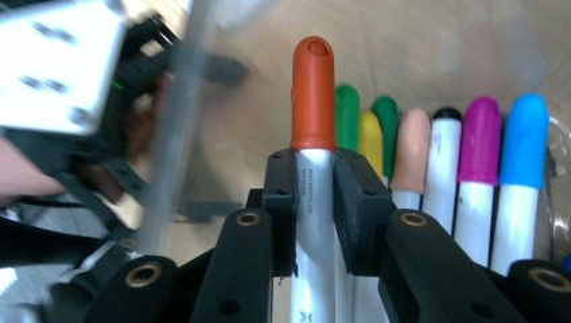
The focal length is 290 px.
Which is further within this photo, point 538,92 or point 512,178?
point 538,92

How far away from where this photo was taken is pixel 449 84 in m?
0.18

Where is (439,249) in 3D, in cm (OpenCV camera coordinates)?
(3.3, 1.9, 6.2)

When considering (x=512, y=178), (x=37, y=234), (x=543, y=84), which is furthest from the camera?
(x=37, y=234)

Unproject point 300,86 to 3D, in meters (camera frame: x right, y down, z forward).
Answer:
(0.007, -0.031, 0.123)

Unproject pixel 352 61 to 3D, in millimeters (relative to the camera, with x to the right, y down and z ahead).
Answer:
(46, -69, 200)

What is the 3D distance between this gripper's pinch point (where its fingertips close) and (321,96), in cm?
3.5

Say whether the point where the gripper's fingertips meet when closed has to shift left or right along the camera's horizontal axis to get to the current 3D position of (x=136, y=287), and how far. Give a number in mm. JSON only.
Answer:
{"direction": "left", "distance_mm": 37}

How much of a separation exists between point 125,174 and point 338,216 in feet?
0.42

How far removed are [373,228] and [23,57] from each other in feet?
0.45

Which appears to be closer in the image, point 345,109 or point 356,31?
point 345,109

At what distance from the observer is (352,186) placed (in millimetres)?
84

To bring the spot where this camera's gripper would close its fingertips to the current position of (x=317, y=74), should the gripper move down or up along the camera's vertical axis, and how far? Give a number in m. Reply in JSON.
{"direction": "up", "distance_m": 0.042}

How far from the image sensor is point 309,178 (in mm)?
105

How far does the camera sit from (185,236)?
0.702 ft

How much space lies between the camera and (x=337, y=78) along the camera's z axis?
0.661 feet

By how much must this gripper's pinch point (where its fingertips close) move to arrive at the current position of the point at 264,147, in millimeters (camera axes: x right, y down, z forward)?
(-23, -16, 98)

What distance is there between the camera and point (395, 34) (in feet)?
0.64

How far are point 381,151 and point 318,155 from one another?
66mm

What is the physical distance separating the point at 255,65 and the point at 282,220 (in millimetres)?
174

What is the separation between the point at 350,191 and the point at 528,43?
6.49 inches

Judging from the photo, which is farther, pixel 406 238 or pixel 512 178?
pixel 512 178

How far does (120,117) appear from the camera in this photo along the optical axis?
0.17m

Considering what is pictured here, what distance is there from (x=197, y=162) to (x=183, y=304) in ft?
0.57

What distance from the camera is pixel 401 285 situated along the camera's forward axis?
0.06m

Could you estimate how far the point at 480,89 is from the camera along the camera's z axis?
0.559ft

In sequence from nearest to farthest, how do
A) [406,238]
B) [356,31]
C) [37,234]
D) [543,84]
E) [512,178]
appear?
[406,238]
[512,178]
[543,84]
[356,31]
[37,234]
